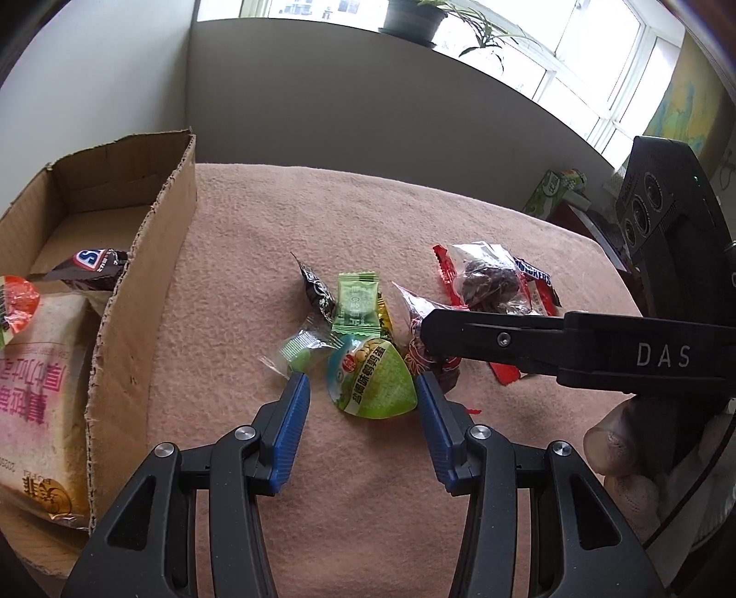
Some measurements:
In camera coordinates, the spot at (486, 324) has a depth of 104 mm.
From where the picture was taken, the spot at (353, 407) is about 129 mm away.
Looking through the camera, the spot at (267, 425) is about 83 mm away.
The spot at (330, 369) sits 138 mm from the camera.
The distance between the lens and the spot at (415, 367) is 129 mm.
